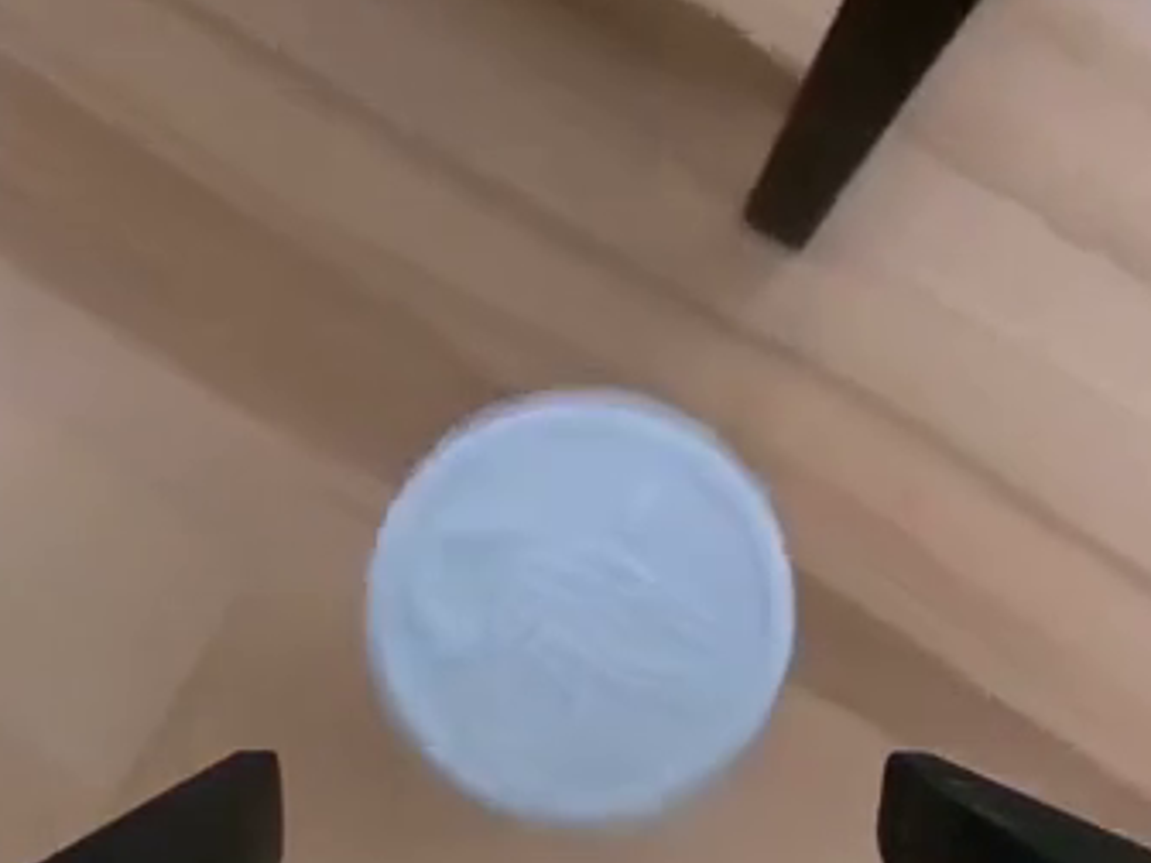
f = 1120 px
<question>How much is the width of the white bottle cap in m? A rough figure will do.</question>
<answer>0.04 m</answer>
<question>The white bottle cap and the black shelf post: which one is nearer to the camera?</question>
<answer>The white bottle cap</answer>
